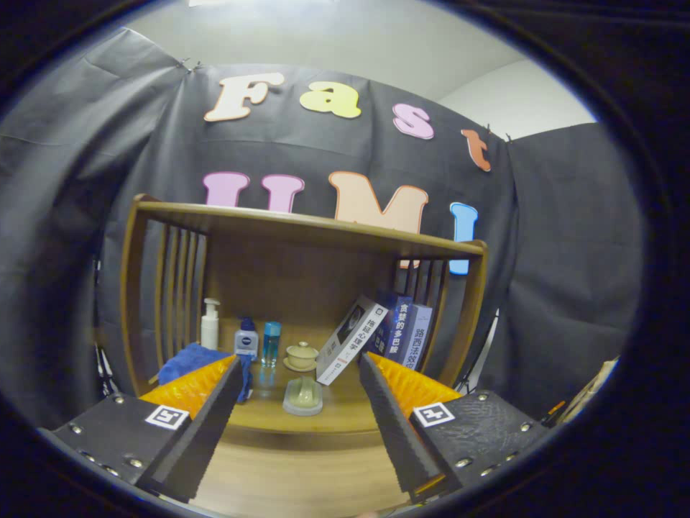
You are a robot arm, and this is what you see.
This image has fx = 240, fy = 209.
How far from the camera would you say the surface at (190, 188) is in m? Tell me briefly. 0.575 m from the camera.
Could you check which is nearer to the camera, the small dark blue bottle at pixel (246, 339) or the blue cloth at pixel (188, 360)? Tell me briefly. The blue cloth, I think.
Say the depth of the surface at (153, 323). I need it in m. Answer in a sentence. That's 0.523 m.
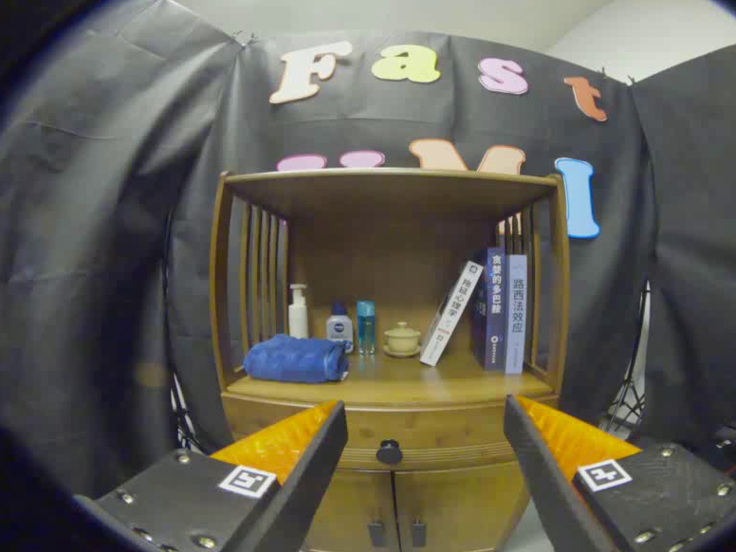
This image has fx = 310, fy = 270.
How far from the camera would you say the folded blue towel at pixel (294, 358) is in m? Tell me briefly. 0.499 m from the camera.
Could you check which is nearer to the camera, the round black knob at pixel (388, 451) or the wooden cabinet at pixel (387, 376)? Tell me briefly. The round black knob, I think.
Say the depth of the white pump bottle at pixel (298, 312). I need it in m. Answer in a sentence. That's 0.698 m.
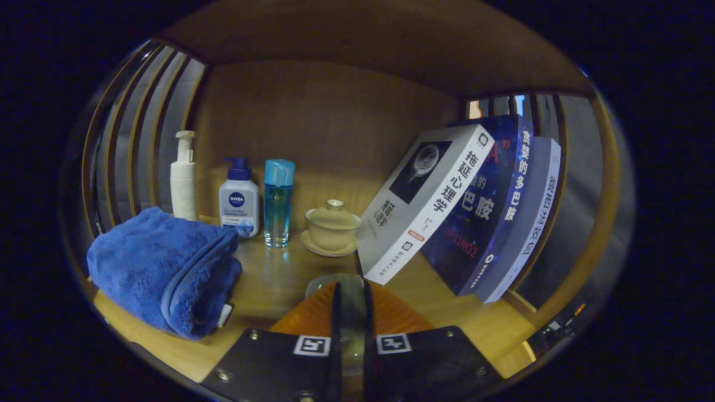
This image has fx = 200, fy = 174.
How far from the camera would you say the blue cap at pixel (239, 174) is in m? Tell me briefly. 0.237 m from the camera.
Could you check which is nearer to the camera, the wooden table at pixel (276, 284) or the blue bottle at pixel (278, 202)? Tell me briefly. The wooden table, I think.
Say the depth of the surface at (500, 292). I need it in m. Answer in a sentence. That's 0.181 m.
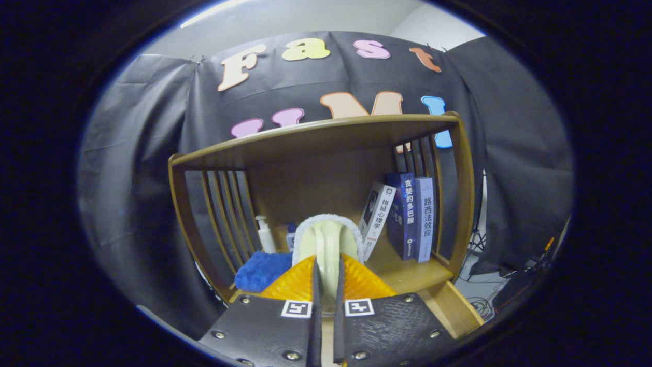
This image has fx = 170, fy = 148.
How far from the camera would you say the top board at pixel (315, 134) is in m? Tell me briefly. 0.268 m from the camera.
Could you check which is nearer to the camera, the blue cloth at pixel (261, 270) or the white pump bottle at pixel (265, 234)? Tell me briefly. The blue cloth, I think.
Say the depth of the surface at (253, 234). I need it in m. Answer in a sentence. That's 0.515 m.
